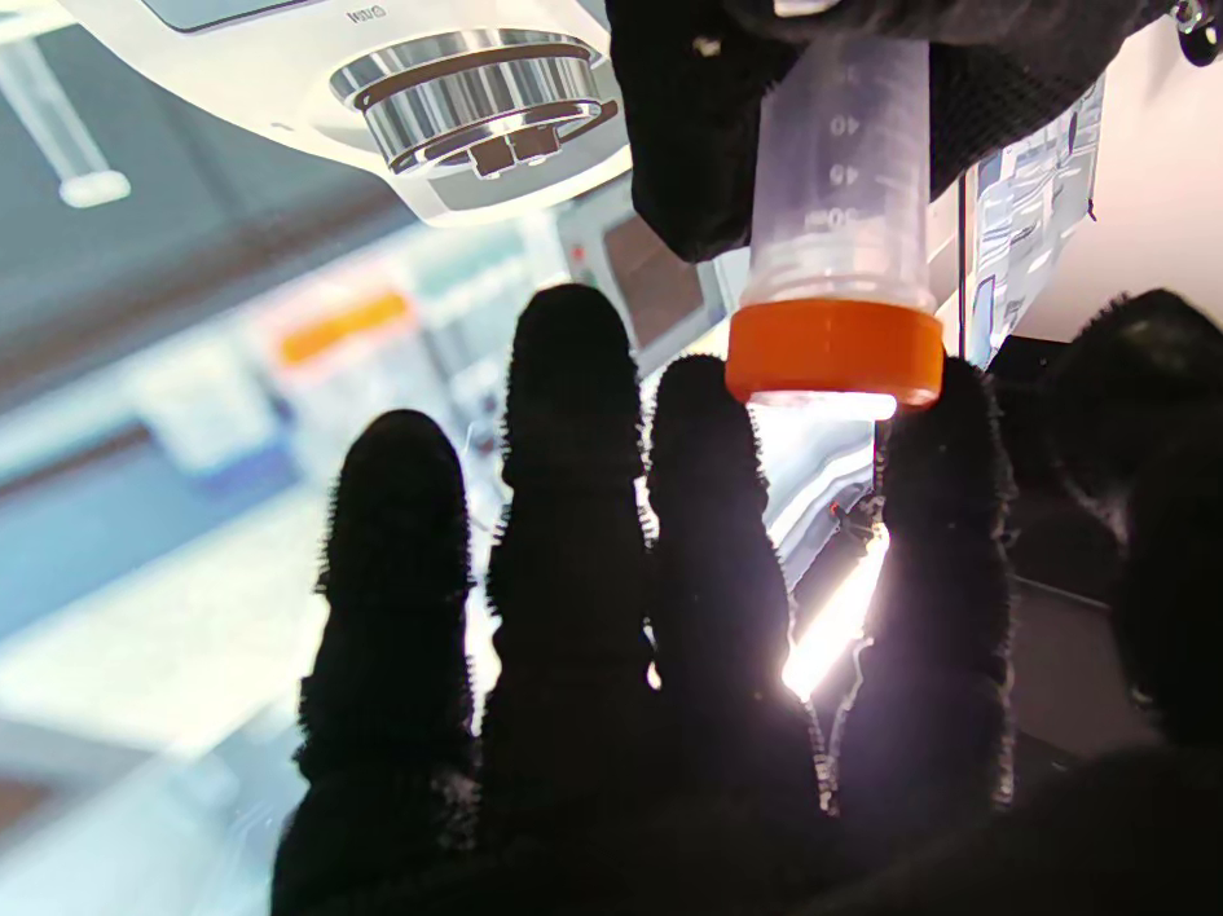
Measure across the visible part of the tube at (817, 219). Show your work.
Real span ~ 2.7 cm
Opposite edges: (753, 218), (927, 221)
Span in pixels = sqrt((927 - 753)**2 + (221 - 218)**2) = 174 px
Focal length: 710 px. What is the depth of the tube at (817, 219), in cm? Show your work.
Distance = focal length * real span / span in pixels = 710 * 2.7 / 174 = 11.0 cm
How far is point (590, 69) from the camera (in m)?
0.804
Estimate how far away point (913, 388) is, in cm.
10.4
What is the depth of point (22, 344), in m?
0.449
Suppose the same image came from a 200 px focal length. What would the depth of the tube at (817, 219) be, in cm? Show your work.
Distance = focal length * real span / span in pixels = 200 * 2.7 / 174 = 3.1 cm
